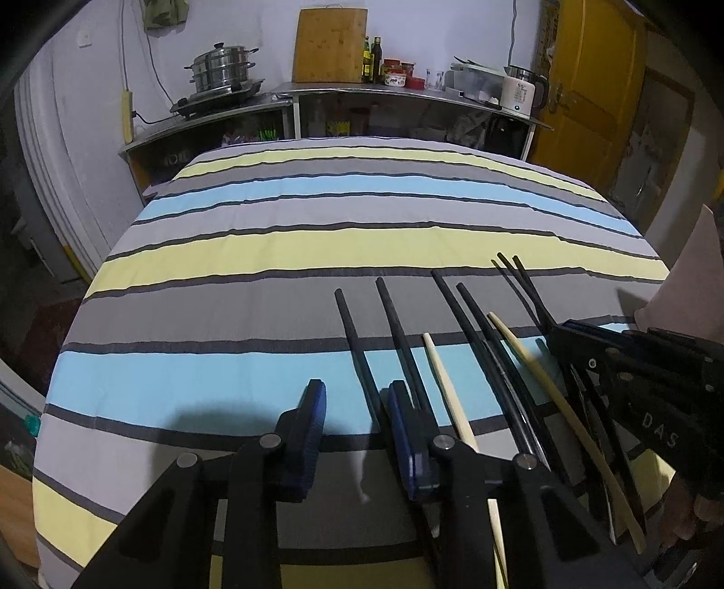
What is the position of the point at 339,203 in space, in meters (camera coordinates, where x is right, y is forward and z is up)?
(-0.016, 0.226, 0.097)

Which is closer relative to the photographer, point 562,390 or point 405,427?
point 405,427

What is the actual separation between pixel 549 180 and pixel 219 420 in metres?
0.52

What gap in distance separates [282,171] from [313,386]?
25.2 centimetres

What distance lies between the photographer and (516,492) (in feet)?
0.18

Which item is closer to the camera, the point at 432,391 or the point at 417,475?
the point at 417,475

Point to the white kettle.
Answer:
(521, 93)

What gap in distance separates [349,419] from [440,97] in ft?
3.77

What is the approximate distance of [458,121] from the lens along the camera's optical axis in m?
1.08

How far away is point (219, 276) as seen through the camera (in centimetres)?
16.8

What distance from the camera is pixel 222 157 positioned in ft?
1.03

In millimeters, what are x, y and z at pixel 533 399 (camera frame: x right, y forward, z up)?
(94, 123, -45)

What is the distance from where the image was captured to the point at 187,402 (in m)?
0.12

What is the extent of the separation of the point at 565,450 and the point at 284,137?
43.38 inches

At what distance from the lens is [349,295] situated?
0.534ft

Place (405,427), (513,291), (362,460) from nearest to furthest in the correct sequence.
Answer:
(405,427)
(362,460)
(513,291)

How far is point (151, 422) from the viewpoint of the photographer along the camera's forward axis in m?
0.11

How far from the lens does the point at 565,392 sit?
12.5 centimetres
